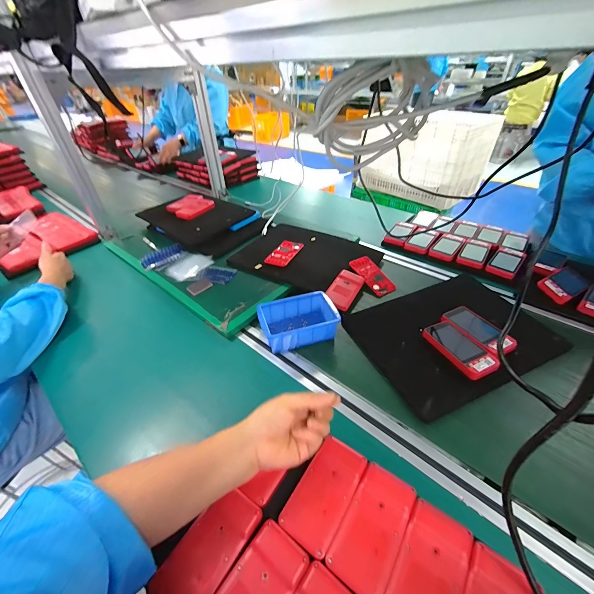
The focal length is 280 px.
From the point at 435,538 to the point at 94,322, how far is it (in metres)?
0.715

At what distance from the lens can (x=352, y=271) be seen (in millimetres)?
705

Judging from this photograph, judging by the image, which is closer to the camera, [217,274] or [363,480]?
[363,480]

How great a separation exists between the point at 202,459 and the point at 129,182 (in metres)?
1.720

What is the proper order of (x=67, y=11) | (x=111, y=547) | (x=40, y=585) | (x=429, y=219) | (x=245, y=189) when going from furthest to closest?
1. (x=245, y=189)
2. (x=429, y=219)
3. (x=67, y=11)
4. (x=111, y=547)
5. (x=40, y=585)

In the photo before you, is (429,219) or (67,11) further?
(429,219)

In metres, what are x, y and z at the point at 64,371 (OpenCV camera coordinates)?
(-0.453, 0.145, 0.554)

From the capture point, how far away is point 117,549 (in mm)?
249

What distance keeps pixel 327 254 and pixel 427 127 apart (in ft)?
4.249

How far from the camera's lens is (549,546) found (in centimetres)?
32.6

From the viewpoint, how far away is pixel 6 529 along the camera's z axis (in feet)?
0.725

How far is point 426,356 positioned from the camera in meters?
0.519

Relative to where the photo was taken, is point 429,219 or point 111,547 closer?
point 111,547

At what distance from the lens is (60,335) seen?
1.976 ft

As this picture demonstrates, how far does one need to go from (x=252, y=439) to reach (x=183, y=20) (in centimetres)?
47.6

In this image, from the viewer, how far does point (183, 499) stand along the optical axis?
28.4 cm

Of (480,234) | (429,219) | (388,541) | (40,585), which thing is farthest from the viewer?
(429,219)

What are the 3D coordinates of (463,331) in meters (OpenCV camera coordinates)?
(0.321, 0.067, 0.546)

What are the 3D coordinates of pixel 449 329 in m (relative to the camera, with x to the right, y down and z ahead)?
(0.296, 0.063, 0.552)

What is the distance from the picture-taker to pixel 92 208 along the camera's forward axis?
0.927m

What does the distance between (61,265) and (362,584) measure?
0.868 m

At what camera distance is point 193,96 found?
980 millimetres

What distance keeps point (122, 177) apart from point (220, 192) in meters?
0.913
